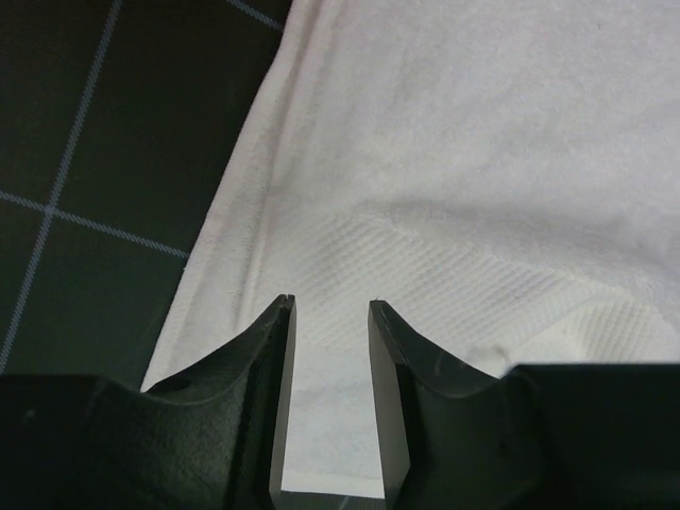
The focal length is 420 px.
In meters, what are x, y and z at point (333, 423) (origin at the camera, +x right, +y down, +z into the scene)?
(-0.005, 0.099, 0.249)

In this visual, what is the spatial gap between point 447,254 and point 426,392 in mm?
166

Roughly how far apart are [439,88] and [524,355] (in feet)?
0.566

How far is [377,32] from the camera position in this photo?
0.185 m

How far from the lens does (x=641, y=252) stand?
27.2 cm

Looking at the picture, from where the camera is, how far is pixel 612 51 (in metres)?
0.214

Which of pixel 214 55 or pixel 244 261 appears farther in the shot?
pixel 244 261

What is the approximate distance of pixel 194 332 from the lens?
0.680 ft

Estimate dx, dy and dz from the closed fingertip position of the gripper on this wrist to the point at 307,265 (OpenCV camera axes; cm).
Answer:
(-1.4, -1.4, 6.3)

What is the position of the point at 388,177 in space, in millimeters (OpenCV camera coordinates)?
(24, -40, 209)

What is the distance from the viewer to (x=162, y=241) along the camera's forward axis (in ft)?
0.620

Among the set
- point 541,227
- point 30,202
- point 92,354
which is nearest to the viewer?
point 30,202

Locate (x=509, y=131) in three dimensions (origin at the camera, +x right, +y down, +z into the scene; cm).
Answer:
(8.9, -6.7, 21.9)

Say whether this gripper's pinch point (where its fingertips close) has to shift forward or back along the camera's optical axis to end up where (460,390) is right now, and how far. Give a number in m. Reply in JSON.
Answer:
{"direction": "back", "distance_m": 0.080}

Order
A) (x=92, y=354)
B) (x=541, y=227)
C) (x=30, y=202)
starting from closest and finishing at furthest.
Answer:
(x=30, y=202), (x=92, y=354), (x=541, y=227)

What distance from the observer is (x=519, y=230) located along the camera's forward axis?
9.38 inches

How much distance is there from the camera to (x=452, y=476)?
59mm

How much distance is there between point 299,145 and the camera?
192mm

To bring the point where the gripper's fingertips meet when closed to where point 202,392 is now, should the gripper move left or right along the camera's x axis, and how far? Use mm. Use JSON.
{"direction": "left", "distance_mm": 20}

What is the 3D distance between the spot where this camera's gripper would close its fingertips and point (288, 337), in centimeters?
2.3

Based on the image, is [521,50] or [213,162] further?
[521,50]

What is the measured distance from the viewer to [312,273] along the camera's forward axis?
21.5cm

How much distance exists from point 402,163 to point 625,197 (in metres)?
0.154

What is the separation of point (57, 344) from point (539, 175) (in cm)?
26.1

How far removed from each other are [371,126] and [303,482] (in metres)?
0.215

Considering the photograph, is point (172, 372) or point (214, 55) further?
point (172, 372)

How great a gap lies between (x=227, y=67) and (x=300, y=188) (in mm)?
60
